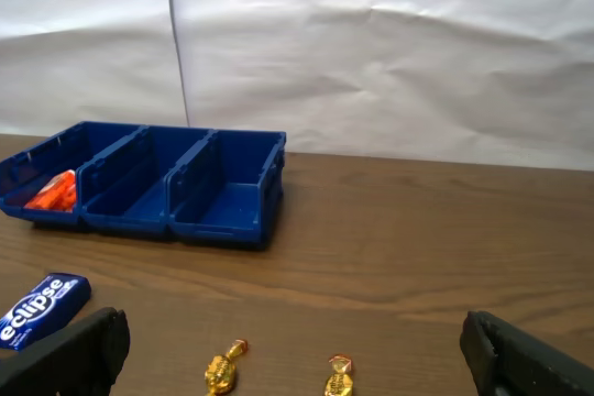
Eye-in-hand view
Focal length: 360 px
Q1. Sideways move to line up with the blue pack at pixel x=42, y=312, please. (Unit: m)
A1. 0.207 metres left

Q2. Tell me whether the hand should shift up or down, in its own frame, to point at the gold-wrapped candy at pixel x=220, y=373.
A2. Down

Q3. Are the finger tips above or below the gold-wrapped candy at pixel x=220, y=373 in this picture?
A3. Above

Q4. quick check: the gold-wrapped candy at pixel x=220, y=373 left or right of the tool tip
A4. Left

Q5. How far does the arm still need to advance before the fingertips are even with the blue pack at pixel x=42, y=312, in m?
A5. 0.131 metres

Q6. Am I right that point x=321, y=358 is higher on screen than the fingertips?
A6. No

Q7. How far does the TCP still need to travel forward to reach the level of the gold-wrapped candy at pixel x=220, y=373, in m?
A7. 0.093 metres

